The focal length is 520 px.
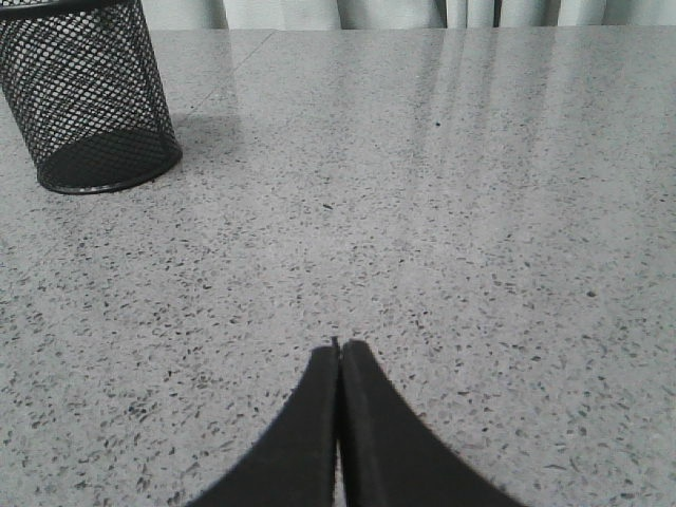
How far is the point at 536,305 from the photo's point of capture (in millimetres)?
198

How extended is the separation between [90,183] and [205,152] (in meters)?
0.070

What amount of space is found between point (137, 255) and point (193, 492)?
124mm

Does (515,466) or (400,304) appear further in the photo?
(400,304)

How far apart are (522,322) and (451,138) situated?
0.532 ft

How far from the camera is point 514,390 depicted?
0.167 meters

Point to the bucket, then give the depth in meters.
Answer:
[94,96], 0.262 meters

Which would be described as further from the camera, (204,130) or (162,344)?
(204,130)

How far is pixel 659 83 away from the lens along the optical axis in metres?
0.379

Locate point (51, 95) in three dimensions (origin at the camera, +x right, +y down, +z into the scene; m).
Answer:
(-0.142, -0.072, 0.255)

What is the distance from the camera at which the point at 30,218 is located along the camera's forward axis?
10.57 inches

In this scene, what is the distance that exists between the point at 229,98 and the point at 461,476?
1.248 ft

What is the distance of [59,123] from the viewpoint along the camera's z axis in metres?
0.265

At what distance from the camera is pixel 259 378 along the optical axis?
17.5cm

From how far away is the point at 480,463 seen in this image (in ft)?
0.485

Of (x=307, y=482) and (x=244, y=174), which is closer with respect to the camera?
(x=307, y=482)

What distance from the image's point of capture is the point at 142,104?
0.920 feet

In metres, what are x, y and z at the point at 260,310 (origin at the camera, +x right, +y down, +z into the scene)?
(-0.032, 0.026, 0.203)
